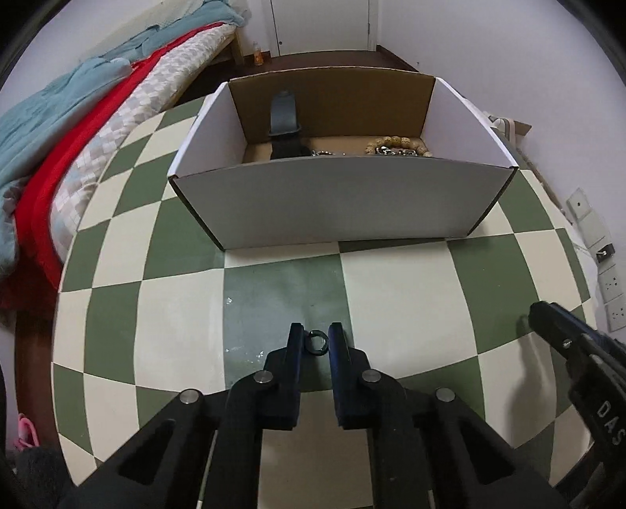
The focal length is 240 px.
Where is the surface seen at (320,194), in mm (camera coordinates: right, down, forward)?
(3, -29, 113)

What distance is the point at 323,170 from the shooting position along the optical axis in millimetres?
100

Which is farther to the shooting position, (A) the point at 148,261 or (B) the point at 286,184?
(A) the point at 148,261

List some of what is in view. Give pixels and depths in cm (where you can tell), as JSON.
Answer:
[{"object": "metal chain", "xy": [326, 153]}, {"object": "dark watch", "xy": [284, 125], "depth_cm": 14.6}, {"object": "small dark ring", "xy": [317, 343]}, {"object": "open cardboard box", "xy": [332, 204], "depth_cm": 12.1}, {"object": "beaded bracelet", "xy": [395, 148]}, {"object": "checkered table", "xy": [411, 283], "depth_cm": 13.8}]

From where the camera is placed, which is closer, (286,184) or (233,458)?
(233,458)

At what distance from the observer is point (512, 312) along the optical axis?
4.77 inches

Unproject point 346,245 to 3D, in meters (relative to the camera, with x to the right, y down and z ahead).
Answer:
(0.021, -0.006, 0.153)

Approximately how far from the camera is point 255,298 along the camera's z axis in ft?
0.462

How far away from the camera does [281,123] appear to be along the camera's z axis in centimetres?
14.6

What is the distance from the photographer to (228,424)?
5.2cm

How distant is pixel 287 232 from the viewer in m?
0.143

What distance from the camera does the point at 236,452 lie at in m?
0.042

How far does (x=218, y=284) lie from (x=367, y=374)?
0.109m

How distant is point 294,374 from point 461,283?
0.120 meters

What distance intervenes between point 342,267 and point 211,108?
13.7 centimetres

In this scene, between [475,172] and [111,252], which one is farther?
[111,252]

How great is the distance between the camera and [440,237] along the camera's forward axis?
0.151m

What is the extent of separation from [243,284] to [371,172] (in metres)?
0.099
